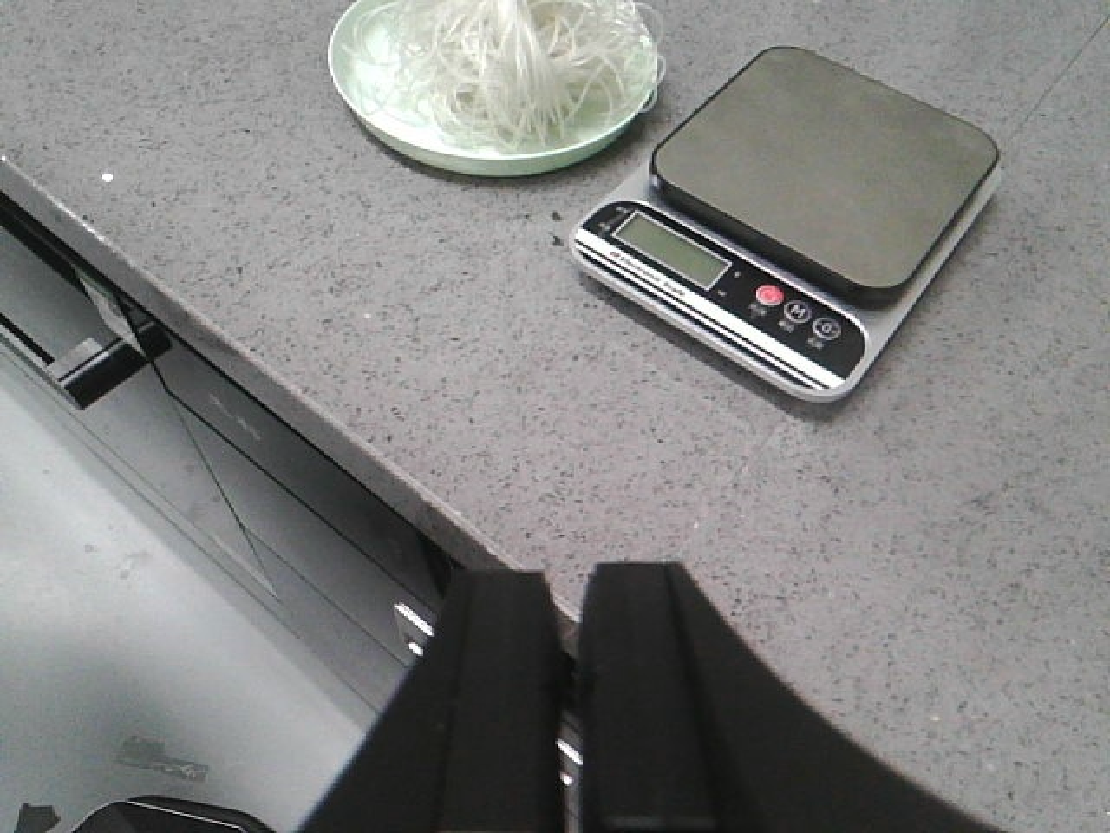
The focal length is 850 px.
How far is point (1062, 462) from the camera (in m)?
0.370
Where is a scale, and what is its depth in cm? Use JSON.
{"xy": [788, 224], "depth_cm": 39.4}
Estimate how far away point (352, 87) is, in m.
0.466
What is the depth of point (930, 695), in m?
0.308
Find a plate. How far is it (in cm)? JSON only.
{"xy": [365, 82], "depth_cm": 47.5}
